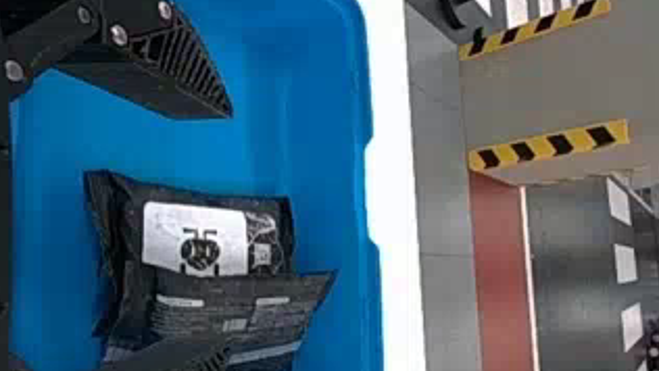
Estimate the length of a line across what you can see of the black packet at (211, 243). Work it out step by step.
True span ≈ 12.3 cm
Edge pixels: (102, 252), (292, 237)
Apparent span = √((292 - 102)² + (252 - 237)²) = 191 px
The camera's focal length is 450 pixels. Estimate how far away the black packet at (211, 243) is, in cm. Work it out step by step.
Distance = focal length × true span / apparent span = 450 × 12.3 / 191 = 29.0 cm
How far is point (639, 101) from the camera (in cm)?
201.3
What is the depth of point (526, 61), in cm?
234.6
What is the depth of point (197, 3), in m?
0.319
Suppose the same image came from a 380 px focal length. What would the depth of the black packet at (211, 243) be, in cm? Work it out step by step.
Distance = focal length × true span / apparent span = 380 × 12.3 / 191 = 24.5 cm
